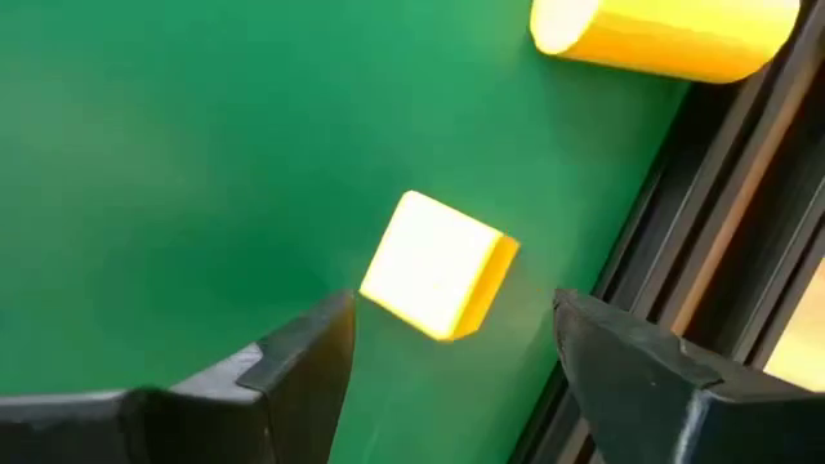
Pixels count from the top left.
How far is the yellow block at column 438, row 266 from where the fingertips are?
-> 1.2 centimetres
